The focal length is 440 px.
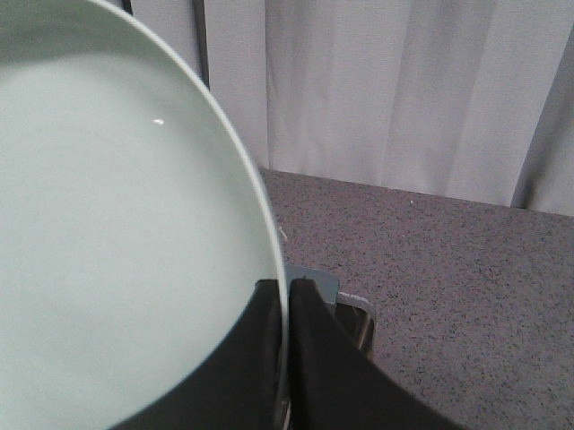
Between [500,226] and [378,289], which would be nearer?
[378,289]

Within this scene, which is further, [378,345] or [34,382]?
[378,345]

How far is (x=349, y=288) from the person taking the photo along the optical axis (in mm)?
429

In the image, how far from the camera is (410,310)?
0.41 meters

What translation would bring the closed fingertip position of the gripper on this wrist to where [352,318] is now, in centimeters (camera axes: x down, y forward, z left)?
(8.3, 30.2, -6.2)

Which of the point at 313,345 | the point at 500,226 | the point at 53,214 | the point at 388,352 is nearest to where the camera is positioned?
the point at 313,345

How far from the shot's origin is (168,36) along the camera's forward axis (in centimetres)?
49.1

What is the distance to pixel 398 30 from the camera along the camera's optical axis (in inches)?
17.34

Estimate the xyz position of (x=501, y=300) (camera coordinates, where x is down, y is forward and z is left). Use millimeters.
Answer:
(95, 421, -202)

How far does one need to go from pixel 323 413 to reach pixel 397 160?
0.49m

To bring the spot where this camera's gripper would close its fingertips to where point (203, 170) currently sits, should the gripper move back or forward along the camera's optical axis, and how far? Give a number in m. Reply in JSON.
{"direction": "forward", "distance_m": 0.018}

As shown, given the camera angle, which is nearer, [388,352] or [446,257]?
[388,352]

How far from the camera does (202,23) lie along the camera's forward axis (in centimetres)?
48.2

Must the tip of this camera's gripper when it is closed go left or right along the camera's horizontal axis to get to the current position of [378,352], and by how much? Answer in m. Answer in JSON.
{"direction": "right", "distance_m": 0.076}

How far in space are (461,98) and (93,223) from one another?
1.369 feet

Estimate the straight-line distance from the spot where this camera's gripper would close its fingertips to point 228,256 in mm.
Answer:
30

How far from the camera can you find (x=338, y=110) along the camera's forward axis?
0.51 metres

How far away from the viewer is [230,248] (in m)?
0.14

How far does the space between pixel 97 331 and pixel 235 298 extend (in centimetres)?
5.6

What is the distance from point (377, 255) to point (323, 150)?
0.15 m

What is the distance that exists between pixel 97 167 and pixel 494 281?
40.3 cm

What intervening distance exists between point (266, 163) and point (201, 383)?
51.1 cm

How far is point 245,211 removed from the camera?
0.445ft

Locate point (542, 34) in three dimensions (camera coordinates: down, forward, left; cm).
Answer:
(-15.3, 41.1, -23.4)

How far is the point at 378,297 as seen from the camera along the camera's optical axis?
421 mm

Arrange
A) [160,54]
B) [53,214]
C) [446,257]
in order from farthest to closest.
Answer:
[446,257] > [53,214] > [160,54]

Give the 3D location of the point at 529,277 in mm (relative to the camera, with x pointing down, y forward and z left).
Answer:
(77, 445, -241)
